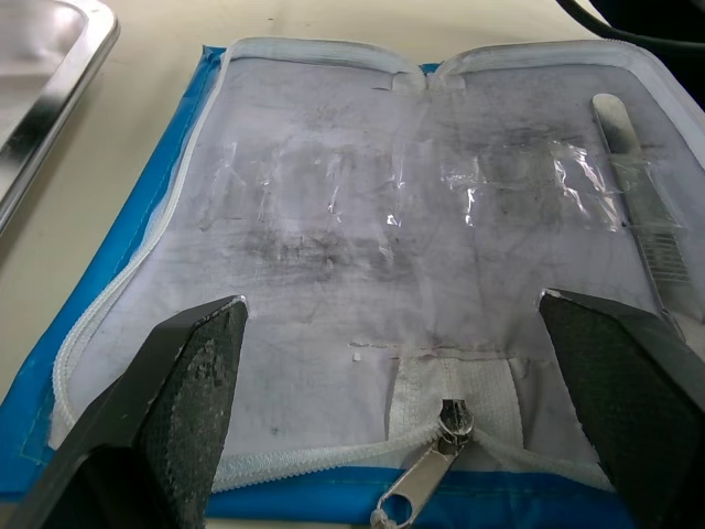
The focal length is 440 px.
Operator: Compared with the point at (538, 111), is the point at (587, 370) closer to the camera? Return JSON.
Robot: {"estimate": true}
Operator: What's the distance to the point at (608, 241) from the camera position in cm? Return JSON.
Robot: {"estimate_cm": 11.7}
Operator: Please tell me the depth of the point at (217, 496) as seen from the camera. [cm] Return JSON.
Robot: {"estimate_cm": 8.2}
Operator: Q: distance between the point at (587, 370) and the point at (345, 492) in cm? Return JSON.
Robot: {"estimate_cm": 5.1}
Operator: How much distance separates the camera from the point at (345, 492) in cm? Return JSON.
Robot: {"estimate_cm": 8.2}
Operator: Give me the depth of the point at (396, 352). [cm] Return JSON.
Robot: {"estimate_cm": 9.8}
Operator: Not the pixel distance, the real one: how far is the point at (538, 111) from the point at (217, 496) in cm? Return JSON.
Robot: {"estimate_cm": 15.4}
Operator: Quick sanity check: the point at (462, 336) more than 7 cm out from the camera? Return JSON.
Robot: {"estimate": true}
